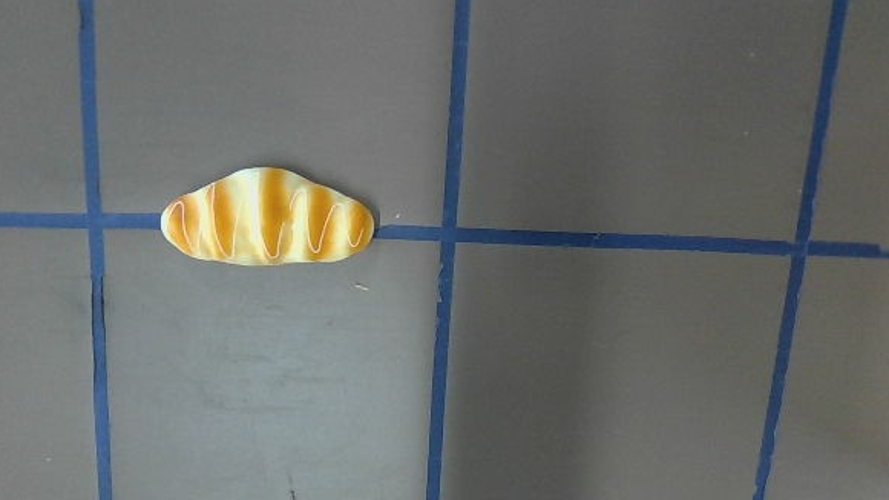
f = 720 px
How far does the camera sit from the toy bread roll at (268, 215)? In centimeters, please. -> 44.0 centimeters
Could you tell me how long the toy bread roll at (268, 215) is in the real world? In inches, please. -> 5.2 inches
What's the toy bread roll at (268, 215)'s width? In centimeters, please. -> 5.9 centimeters
